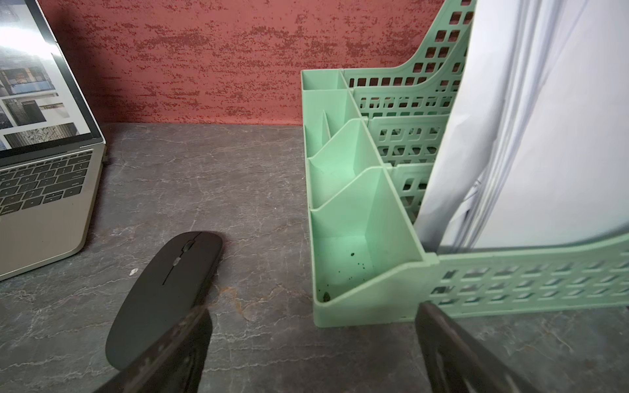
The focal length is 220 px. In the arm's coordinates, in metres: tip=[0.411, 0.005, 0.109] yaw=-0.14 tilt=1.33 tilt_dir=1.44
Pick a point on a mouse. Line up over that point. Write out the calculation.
Mouse: at (171, 287)
Where the gripper would land: (315, 377)
Offset right in the image ~ -0.124 m
Offset up in the image ~ 0.055 m
Image right, in the arm's axes = (cos(yaw), sin(yaw)) = (cos(-0.14), sin(-0.14)) = (0.990, -0.140)
Image up, in the arm's axes = (-sin(yaw), cos(yaw)) = (0.140, 0.990)
Move = offset right * image right + offset up * image up = -0.124 * (0.990, -0.140) + 0.055 * (0.140, 0.990) = (-0.115, 0.072) m
New position = tip + move = (0.411, 0.005) + (-0.115, 0.072) = (0.296, 0.077) m
Length of the move = sqrt((-0.115)**2 + 0.072**2) = 0.136 m
Lined up already (within 0.02 m)? 0.136 >= 0.02, so no
